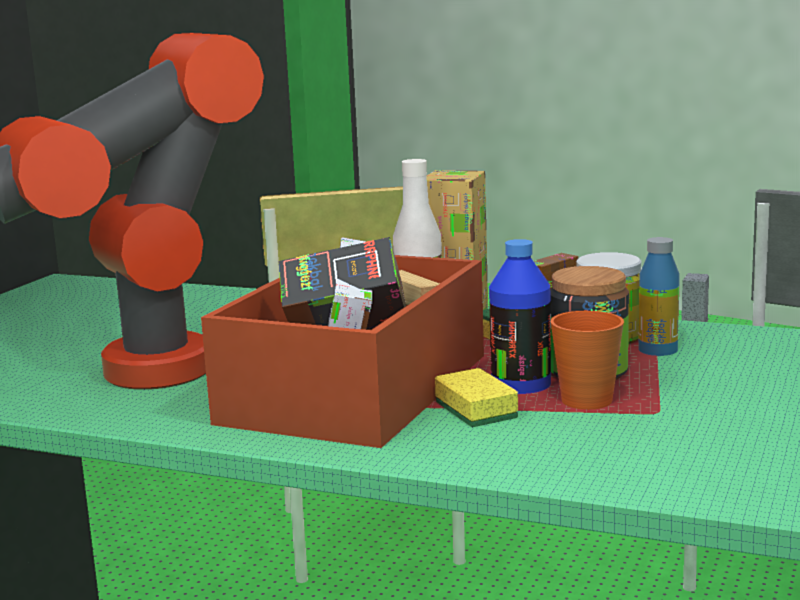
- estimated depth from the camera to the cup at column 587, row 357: 1.2 meters
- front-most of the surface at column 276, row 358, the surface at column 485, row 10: the surface at column 276, row 358
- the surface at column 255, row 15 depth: 4.9 meters
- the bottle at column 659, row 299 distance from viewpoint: 1.4 meters
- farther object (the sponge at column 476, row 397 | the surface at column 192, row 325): the surface at column 192, row 325
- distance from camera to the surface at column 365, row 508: 3.2 meters
